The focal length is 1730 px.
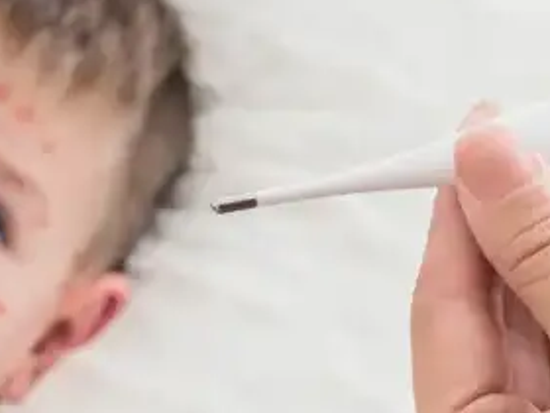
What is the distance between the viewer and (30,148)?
30.9 inches

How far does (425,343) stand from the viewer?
24.4 inches

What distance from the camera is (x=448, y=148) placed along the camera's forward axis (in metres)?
0.59

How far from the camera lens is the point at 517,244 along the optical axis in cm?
56

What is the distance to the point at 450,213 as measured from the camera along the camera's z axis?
622 millimetres

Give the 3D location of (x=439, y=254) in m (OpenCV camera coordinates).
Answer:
(0.06, 0.02, 0.62)

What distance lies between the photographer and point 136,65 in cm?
83

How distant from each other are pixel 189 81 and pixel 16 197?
13cm

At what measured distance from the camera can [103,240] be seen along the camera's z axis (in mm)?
839

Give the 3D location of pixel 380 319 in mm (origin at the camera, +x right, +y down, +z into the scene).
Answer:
(51, 54, 833)

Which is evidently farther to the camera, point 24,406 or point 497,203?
point 24,406

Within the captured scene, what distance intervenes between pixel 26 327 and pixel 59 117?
102 mm

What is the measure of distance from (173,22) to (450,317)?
317 millimetres

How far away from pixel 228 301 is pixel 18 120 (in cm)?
14

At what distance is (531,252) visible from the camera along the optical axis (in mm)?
561

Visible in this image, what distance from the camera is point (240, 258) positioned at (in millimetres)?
860

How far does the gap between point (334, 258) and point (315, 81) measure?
9 centimetres

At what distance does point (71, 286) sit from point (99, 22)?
13cm

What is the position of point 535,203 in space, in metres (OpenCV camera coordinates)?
(0.08, 0.00, 0.56)

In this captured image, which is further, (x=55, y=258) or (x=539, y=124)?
(x=55, y=258)
